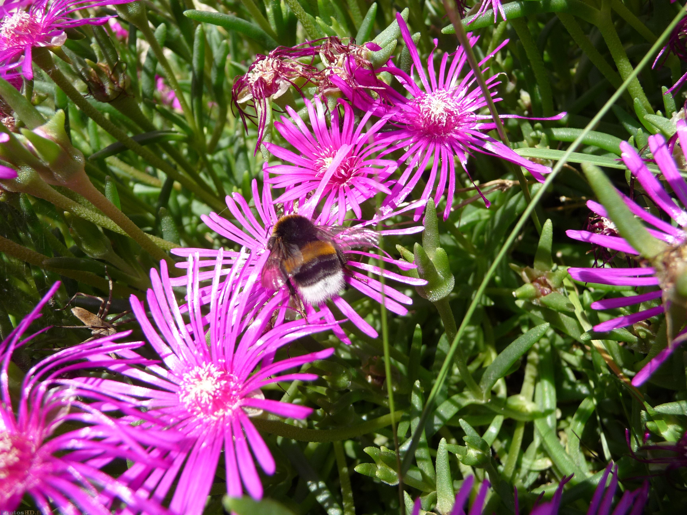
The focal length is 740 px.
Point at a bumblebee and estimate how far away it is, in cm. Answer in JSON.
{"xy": [311, 257], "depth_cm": 11.5}
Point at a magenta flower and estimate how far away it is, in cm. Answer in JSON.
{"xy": [345, 239], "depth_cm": 12.2}
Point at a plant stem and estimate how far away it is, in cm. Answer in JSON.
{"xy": [114, 130], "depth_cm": 14.9}
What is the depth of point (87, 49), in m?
0.171
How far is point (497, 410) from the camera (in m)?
0.133
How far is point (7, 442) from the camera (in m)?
0.103
